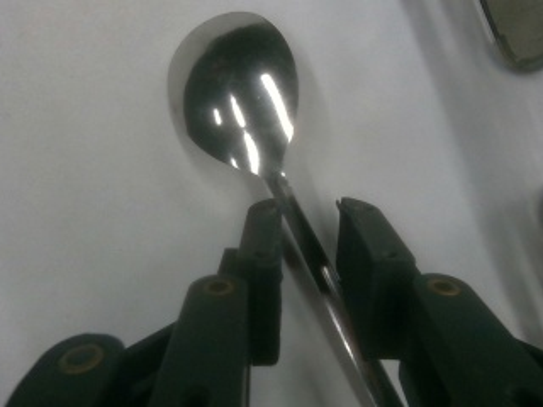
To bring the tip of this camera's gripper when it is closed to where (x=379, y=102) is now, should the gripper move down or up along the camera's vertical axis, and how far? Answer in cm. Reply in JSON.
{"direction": "up", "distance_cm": 3.9}

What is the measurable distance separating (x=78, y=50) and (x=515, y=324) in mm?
160

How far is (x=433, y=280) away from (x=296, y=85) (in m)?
0.055

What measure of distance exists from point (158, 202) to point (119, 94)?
3.5 centimetres

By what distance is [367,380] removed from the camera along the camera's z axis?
0.294 feet

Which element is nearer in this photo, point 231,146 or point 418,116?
point 231,146

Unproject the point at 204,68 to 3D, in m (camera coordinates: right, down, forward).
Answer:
(-0.016, -0.033, 0.091)

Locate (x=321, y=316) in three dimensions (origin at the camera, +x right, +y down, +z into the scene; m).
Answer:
(0.015, 0.034, 0.111)

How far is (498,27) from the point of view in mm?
115

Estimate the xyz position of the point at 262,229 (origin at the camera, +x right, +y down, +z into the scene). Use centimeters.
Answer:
(-0.2, 0.6, 7.9)

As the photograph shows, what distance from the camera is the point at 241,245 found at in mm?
74

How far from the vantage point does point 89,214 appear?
0.108 m

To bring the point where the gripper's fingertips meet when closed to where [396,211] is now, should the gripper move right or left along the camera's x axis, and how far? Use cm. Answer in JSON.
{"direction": "right", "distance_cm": 2.8}

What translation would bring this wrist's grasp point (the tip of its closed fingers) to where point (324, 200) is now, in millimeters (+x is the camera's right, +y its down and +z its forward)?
(6, -7, 1)

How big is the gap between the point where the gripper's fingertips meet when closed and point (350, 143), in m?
0.029

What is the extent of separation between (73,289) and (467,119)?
13.2 centimetres

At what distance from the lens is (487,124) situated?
0.388 ft

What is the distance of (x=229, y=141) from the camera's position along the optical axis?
0.090 meters

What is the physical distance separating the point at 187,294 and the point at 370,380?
0.052m

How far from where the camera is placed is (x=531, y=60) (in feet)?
0.365

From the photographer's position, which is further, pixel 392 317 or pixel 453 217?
pixel 453 217

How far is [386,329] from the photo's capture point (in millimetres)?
72

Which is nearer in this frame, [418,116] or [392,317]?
[392,317]

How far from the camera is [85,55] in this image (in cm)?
11.0
